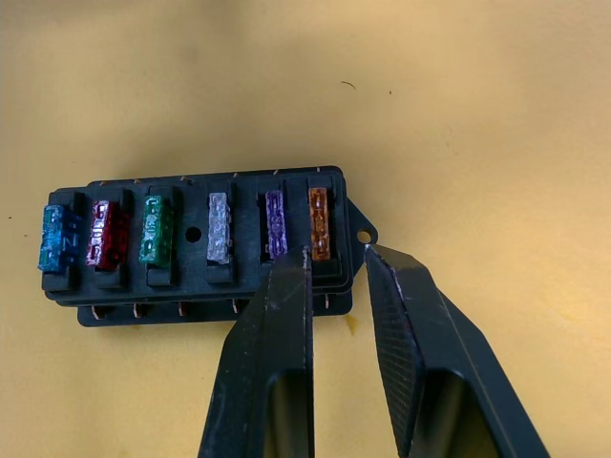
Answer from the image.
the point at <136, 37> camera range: 152 millimeters
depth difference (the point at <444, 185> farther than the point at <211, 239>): 27 millimeters
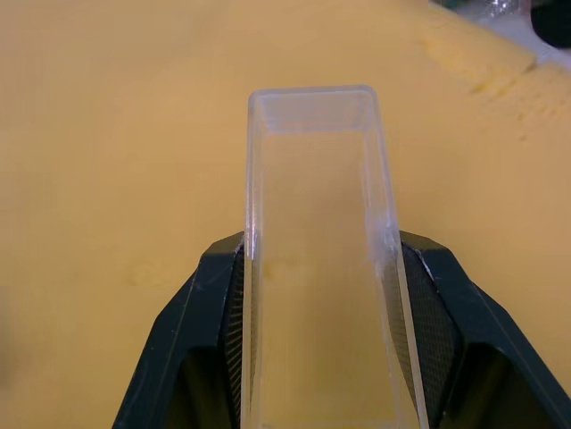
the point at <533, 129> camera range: 166 millimeters
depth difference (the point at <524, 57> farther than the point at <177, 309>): 128 millimeters
